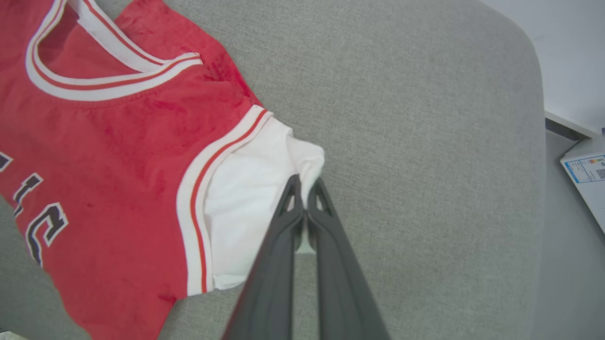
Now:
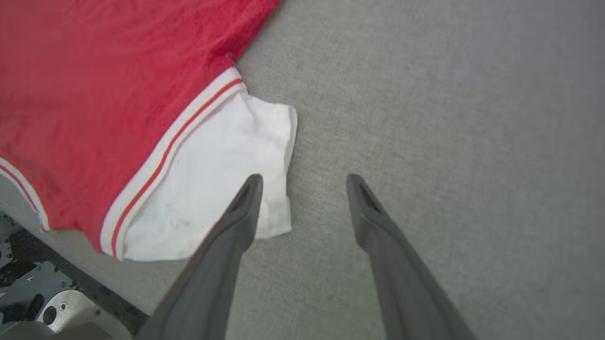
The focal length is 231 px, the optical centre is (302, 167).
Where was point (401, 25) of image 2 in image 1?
[311, 74]
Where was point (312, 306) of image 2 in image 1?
out of view
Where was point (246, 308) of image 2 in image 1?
out of view
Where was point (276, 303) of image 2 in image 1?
out of view
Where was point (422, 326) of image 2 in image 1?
on the gripper
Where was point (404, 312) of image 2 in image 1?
on the gripper
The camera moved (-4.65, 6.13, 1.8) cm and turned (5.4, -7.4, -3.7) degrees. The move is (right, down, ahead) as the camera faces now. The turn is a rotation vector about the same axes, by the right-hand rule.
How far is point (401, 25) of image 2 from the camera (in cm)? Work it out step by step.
Same point in image 1: (311, 74)
Lens distortion: small
With the camera's turn undone = (311, 74) rotated by (-5.4, 7.4, 3.7) degrees = (346, 99)
Disparity in y = 99 - 25 = 74 px
Pixels from centre = 99 - 167 = -68 px
Depth = (focal length * move down - pixels from centre * move ahead) / disparity = (231 * 6.13 - (-68) * 1.8) / 74 = (1416.03 - (-122.4)) / 74 = 1538.43 / 74 = 20.8 cm
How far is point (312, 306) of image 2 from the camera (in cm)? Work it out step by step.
Same point in image 1: out of view, so can't triangulate
Estimated depth: about 14.7 cm
